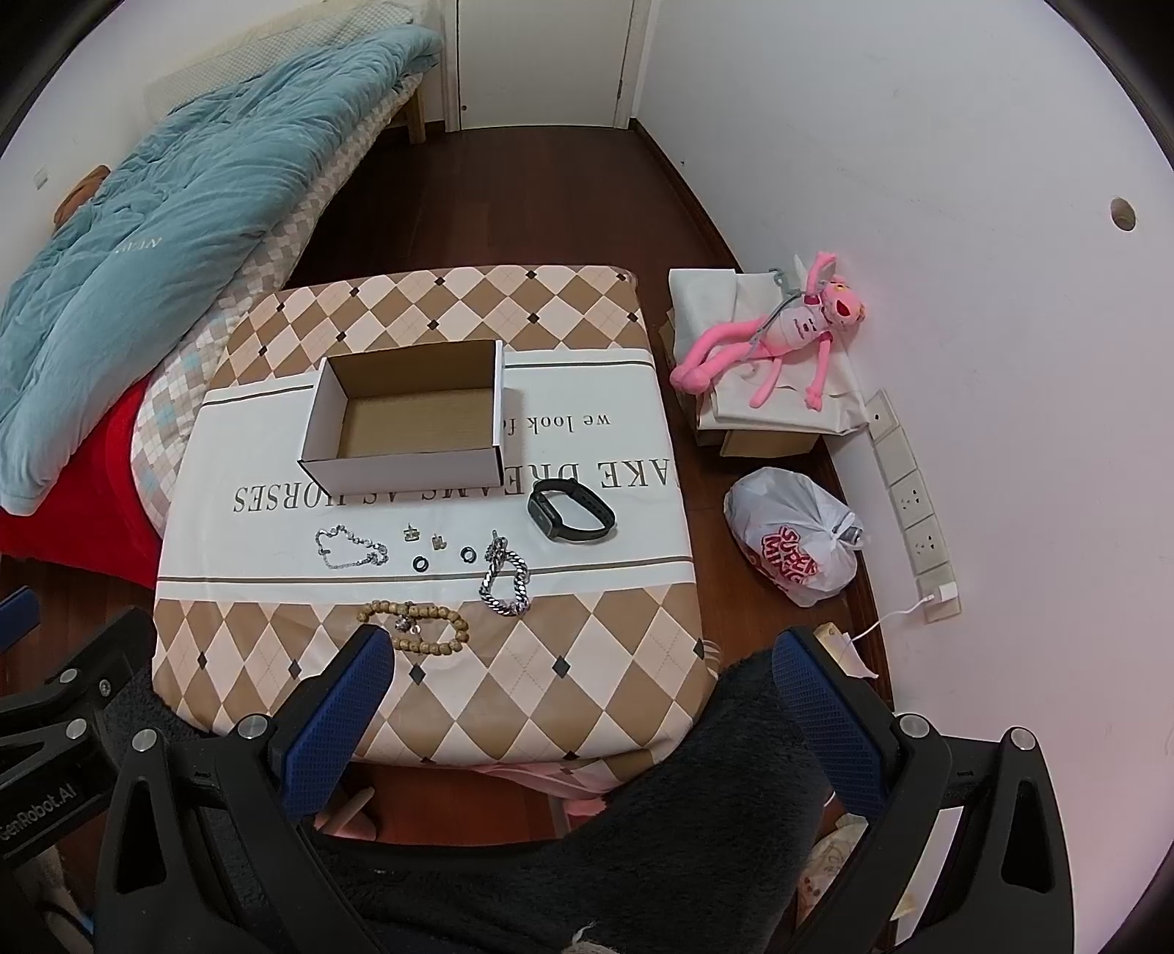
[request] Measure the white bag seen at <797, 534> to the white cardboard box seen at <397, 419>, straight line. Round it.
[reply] Close to 0.66 m.
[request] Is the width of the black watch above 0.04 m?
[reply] Yes.
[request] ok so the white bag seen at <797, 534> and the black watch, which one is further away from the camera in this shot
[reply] The white bag.
